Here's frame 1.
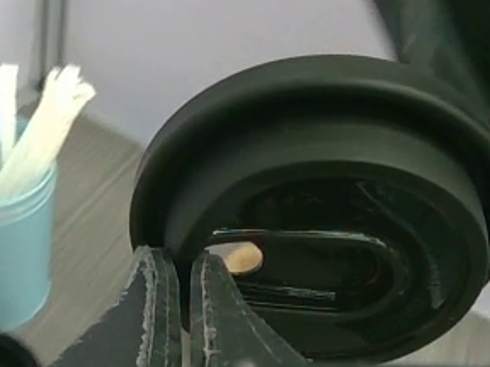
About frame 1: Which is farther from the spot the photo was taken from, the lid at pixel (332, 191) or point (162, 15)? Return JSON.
{"answer": "point (162, 15)"}
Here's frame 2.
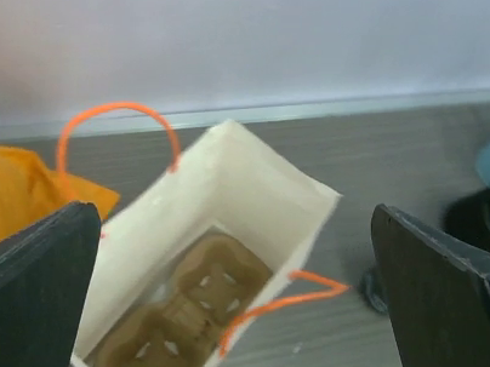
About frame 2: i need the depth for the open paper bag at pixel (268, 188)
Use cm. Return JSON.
{"answer_cm": 42.2}
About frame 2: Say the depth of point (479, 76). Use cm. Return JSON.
{"answer_cm": 81.6}
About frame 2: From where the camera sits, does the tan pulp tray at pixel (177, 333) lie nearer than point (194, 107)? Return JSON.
{"answer": true}
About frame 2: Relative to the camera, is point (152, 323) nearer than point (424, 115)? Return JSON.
{"answer": true}
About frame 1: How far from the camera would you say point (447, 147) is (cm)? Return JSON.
{"answer_cm": 13.7}
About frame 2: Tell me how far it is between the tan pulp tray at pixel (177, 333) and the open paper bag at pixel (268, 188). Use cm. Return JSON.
{"answer_cm": 23.2}
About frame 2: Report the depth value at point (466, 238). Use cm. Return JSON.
{"answer_cm": 64.4}
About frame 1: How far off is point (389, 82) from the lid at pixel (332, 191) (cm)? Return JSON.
{"answer_cm": 2.5}
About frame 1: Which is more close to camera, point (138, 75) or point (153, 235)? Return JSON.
{"answer": "point (153, 235)"}
